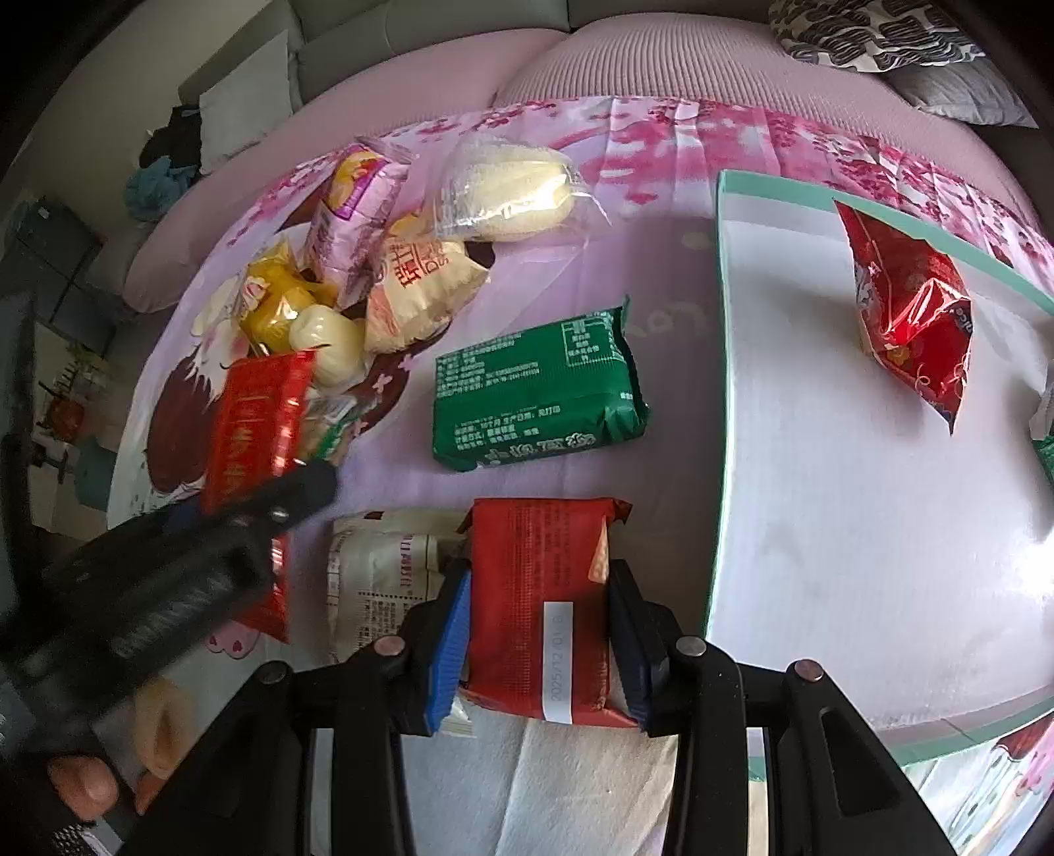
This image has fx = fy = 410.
Could you tell me the width of the green packet at 554,388, in cm?
Answer: About 4.5 cm.
Say the depth of the plain red snack bar at 539,554. Give it in cm.
Answer: About 11.1 cm.
How long do you think the green packet at 554,388 is, in cm?
Answer: About 7.1 cm.
distance from the dark red foil snack packet at 261,402 to the green packet at 554,388, in cm?
Answer: About 11.6 cm.
